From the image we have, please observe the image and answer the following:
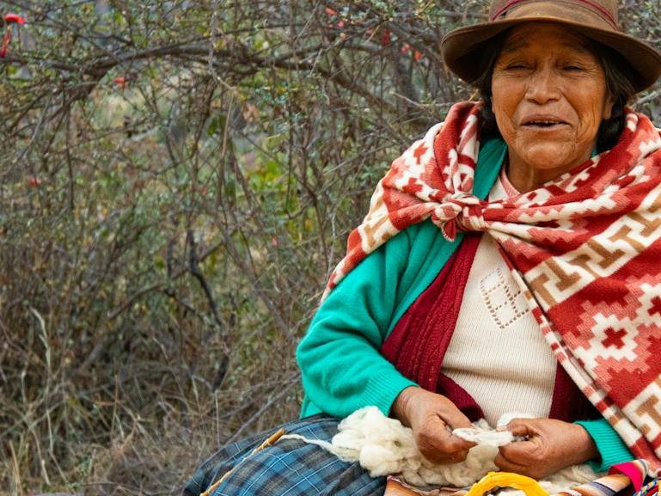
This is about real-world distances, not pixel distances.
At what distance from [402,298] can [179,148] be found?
2.36 metres

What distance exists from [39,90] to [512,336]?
103 inches

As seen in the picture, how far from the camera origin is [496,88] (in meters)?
3.46

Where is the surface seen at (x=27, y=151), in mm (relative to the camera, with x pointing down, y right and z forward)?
(-344, -1074, 5463)

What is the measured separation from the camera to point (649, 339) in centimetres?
335

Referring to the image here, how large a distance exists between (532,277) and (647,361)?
322 millimetres

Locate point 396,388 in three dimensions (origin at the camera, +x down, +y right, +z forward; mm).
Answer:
(321, 153, 3435)

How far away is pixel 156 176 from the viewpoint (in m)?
5.83

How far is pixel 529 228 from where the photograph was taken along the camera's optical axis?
3408mm

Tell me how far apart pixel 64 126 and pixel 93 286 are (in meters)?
0.70

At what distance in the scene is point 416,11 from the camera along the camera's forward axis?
4.88 metres

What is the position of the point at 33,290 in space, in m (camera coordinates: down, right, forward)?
(0.16, -1.13, 5.83)

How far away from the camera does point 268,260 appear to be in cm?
548

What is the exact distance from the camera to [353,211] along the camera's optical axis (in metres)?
5.34

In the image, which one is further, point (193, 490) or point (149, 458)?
point (149, 458)

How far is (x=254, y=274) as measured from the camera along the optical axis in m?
5.45

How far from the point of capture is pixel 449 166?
3.59m

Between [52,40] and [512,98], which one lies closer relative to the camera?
[512,98]

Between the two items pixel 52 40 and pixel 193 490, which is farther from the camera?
pixel 52 40

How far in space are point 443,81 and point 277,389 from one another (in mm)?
1226

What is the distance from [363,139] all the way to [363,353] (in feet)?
6.19
